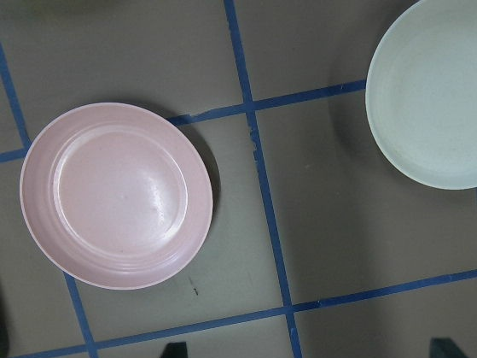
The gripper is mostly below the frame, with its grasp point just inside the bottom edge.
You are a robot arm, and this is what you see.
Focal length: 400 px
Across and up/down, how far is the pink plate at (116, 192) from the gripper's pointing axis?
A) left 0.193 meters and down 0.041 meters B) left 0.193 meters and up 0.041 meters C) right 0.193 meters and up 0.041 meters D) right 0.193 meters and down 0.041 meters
B) left 0.193 meters and up 0.041 meters
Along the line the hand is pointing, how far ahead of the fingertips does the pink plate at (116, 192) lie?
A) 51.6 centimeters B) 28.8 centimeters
B) 28.8 centimeters
